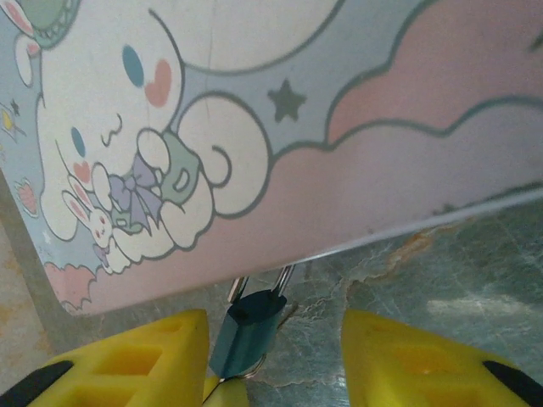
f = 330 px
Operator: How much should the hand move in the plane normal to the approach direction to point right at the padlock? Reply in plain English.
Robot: Approximately 0.9 cm left and 0.8 cm down.
